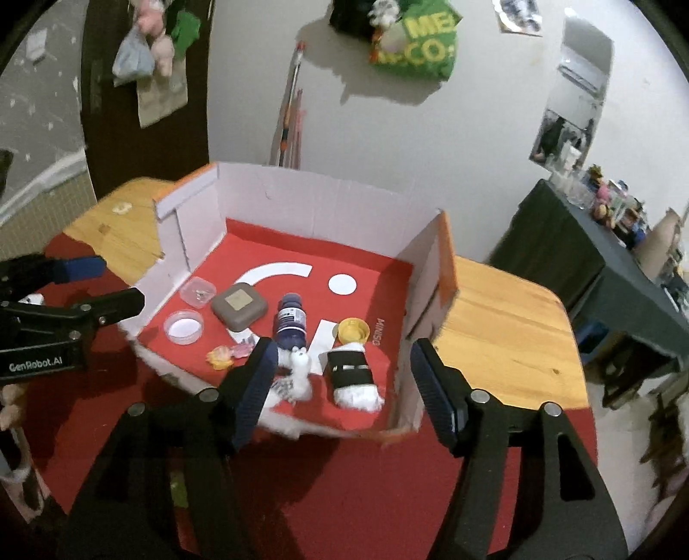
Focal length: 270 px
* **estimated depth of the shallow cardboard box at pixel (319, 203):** 0.311 m
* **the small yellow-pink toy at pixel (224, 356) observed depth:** 0.207 m
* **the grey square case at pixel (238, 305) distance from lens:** 0.251 m
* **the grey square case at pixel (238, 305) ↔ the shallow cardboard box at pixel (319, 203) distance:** 0.151 m
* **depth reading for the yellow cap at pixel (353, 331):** 0.261 m
